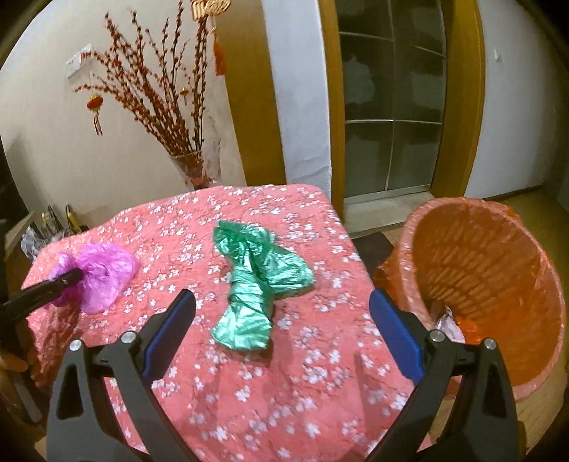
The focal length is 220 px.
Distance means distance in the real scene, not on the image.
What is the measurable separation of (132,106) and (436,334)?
55.6 centimetres

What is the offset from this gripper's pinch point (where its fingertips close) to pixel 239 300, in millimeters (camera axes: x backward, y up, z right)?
(-32, -16, -34)

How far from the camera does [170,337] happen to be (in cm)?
7.7

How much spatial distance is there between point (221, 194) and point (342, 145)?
0.692m

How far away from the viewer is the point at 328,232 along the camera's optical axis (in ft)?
0.796

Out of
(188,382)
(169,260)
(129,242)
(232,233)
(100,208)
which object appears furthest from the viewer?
(100,208)

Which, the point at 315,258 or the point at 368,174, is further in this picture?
the point at 368,174

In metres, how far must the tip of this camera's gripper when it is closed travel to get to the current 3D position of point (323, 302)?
0.062

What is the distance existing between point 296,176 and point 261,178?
0.147 meters

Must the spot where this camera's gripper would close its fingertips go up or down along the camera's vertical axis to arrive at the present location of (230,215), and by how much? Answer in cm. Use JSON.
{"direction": "up", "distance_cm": 5.8}

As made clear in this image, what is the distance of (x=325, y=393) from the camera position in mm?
120

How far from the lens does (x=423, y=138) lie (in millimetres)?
1159

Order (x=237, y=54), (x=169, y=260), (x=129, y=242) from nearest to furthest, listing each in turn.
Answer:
(x=169, y=260), (x=129, y=242), (x=237, y=54)

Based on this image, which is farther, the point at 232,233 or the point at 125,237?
the point at 125,237

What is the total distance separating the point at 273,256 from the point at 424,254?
0.786 feet

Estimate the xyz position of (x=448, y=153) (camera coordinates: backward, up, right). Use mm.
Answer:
(-1115, 543, 1146)

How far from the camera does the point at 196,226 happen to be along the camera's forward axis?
0.273 metres

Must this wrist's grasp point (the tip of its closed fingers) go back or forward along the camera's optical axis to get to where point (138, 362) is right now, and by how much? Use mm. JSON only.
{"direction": "back", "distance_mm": 75}

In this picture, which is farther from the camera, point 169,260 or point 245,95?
point 245,95

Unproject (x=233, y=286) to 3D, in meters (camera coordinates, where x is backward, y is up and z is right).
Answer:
(-0.172, -0.045, -0.040)

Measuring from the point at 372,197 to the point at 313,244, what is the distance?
1.349m

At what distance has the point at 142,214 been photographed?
0.299 m

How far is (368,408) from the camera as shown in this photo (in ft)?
0.344

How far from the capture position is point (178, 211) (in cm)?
29.6

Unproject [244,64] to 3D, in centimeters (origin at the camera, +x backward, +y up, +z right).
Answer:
(-57.3, 57.0, -13.2)

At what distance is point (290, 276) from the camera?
18.0cm

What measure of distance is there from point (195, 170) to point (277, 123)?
410 mm
